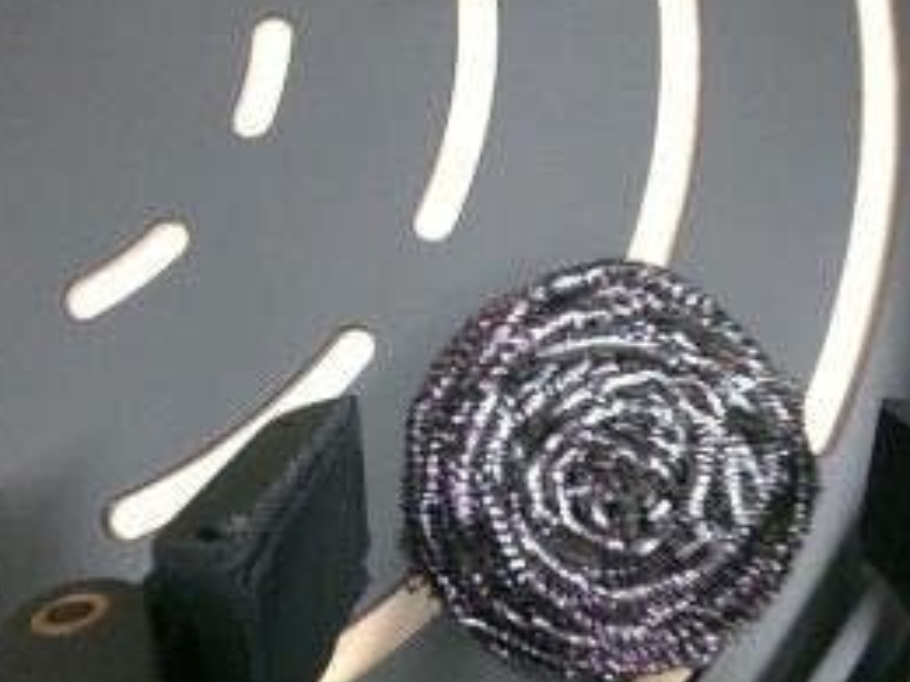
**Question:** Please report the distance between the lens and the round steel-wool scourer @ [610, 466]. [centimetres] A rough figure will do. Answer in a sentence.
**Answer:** The round steel-wool scourer @ [610, 466] is at a depth of 10 cm.

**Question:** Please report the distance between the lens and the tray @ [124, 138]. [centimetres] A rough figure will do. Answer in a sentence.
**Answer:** The tray @ [124, 138] is at a depth of 15 cm.

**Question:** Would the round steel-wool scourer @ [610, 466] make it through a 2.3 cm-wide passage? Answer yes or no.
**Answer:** no

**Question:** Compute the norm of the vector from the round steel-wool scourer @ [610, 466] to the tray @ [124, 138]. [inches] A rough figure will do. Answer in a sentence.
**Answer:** Measured in 3D, the distance from the round steel-wool scourer @ [610, 466] to the tray @ [124, 138] is 5 in.

